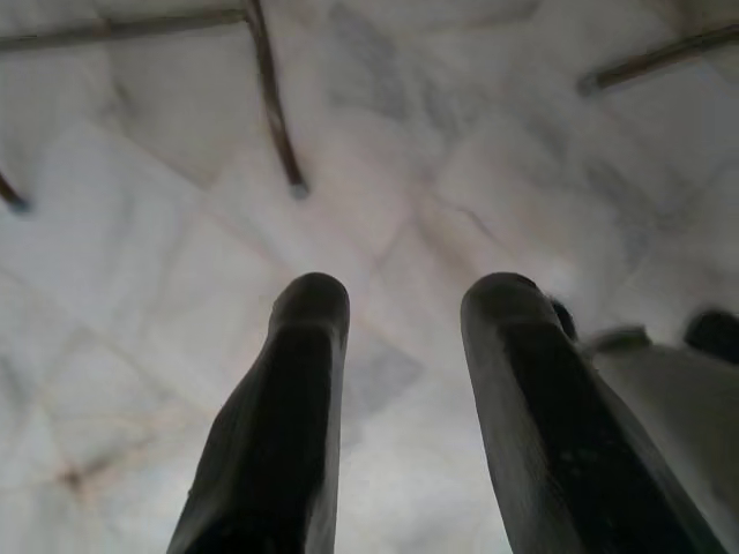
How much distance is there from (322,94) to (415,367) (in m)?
0.40

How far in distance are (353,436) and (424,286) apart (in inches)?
8.95

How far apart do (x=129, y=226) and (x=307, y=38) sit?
378 millimetres

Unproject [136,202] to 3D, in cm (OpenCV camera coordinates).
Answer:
(-35.5, -10.4, 69.8)

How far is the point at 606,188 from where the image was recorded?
1.979 ft

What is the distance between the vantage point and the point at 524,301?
85 millimetres

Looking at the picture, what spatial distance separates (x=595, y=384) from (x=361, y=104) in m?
0.63

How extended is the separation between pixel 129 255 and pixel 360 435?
16.83 inches

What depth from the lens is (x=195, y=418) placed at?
0.67 metres

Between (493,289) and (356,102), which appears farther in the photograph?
(356,102)

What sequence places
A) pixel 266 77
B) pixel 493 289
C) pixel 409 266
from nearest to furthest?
pixel 493 289, pixel 266 77, pixel 409 266

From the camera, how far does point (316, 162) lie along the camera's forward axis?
25.67 inches

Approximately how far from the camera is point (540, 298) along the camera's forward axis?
90 mm

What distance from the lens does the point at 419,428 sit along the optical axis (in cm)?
62.6

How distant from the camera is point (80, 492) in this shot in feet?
2.31

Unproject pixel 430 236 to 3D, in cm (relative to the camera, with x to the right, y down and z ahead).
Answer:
(7.4, -4.9, 62.9)

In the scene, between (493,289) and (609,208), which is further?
(609,208)

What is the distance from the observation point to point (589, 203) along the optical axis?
0.60m

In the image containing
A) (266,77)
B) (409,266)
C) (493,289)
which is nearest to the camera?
(493,289)

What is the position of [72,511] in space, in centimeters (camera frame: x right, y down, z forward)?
(-46.2, 36.6, 70.9)

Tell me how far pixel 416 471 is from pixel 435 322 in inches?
7.96

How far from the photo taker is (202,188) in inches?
26.52
